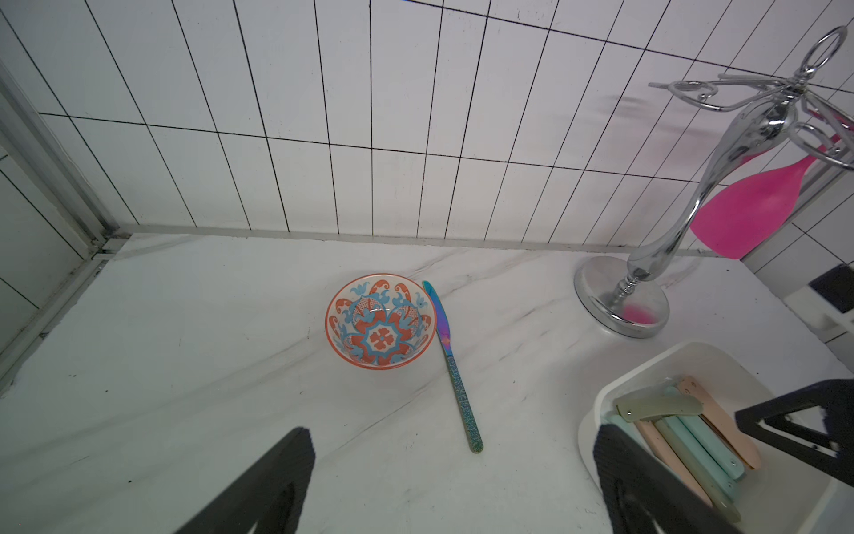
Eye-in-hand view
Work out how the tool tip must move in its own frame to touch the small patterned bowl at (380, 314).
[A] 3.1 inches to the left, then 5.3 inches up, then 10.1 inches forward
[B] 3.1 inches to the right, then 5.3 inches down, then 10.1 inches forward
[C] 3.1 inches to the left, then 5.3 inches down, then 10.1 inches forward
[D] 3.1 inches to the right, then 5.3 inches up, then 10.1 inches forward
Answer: C
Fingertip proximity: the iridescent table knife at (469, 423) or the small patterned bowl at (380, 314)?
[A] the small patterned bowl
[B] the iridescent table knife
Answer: B
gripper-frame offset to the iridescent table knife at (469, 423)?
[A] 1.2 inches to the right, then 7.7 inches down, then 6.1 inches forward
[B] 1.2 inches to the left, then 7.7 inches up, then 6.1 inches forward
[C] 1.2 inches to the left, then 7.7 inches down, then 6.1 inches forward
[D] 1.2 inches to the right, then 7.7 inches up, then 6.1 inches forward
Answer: A
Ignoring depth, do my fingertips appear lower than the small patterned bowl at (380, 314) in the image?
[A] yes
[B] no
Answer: A
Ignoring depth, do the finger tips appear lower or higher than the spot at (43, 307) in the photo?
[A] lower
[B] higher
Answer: A
